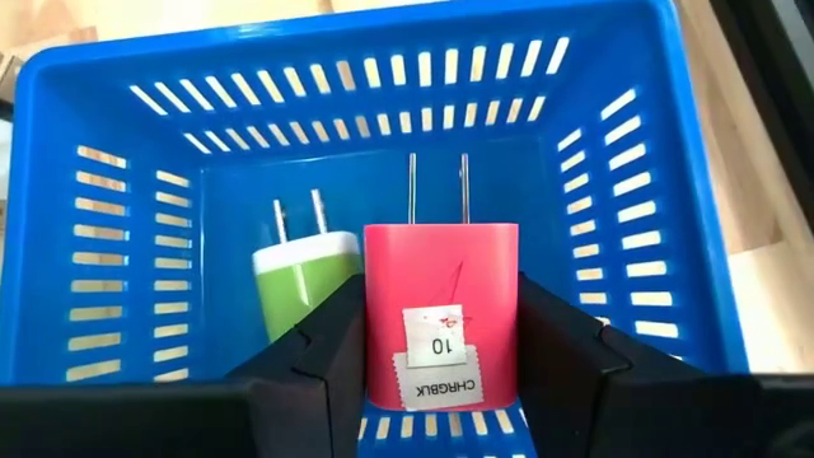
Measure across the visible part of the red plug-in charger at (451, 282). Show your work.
Actual span ~ 3.2 cm
Edge pixels: (366, 282), (517, 282)
Apparent span = 517 - 366 = 151 px
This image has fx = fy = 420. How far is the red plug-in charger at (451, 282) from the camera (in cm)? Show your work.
Distance = focal length * actual span / apparent span = 420 * 3.2 / 151 = 8.9 cm
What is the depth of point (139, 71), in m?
0.102
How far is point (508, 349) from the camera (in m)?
0.086
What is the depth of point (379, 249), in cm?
8.6
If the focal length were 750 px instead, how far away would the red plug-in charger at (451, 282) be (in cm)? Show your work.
Distance = focal length * actual span / apparent span = 750 * 3.2 / 151 = 15.9 cm
